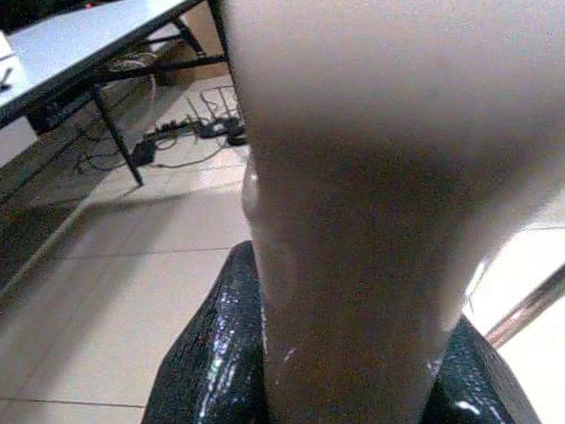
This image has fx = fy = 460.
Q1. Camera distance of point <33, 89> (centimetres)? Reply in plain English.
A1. About 70.5 cm from the camera.

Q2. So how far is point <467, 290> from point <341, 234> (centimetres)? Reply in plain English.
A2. Roughly 2.2 cm in a straight line.

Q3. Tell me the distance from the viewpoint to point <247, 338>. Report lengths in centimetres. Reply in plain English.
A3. Somewhere near 6.1 cm.

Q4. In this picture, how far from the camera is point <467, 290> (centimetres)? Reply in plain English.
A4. I'd estimate 6.5 cm.

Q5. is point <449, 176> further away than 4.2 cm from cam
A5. Yep.

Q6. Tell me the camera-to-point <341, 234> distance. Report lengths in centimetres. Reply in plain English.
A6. The depth is 5.8 cm.

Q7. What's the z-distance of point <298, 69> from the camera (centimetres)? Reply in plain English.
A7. It's 5.5 cm away.

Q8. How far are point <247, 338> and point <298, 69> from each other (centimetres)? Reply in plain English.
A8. Looks like 3.5 cm.

